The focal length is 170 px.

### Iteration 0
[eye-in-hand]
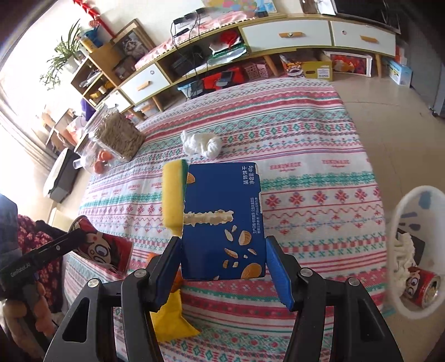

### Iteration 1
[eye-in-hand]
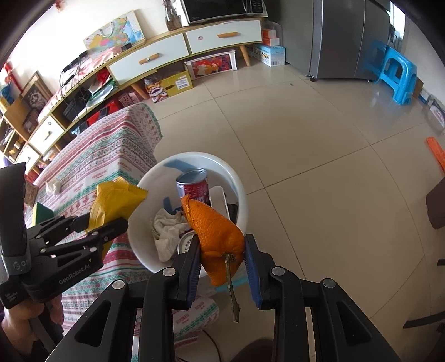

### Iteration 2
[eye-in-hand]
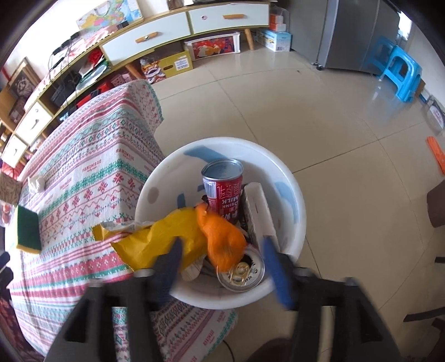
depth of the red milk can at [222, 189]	0.19 m
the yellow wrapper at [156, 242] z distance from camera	0.15 m
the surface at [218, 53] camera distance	0.79 m
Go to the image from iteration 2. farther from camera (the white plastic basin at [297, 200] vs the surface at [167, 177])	the surface at [167, 177]
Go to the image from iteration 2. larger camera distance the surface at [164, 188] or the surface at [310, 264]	the surface at [310, 264]
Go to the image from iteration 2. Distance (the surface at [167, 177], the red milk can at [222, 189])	0.07 m
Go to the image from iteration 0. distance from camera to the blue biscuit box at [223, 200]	0.12 m
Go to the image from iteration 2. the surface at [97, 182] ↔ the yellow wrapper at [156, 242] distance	0.13 m
